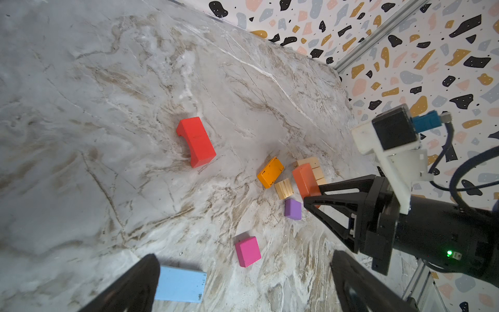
Would you say the magenta cube seen at <247, 247> or the blue block seen at <181, 283> is farther from the camera?
=> magenta cube
Width of the magenta cube seen at <247, 247> please. (Unit: cm) Number only.
=> 3.3
Say which is nearer to the lens: the orange block seen at <305, 181> or the small tan block seen at <283, 186>.
=> orange block
